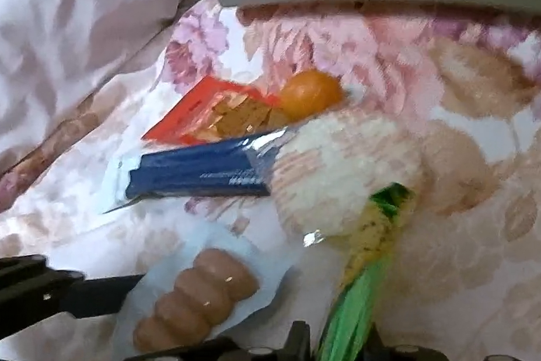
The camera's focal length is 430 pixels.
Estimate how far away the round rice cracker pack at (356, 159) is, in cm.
20.7
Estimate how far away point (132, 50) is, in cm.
41.0
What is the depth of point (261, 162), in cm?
22.8
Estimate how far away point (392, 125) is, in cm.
20.8
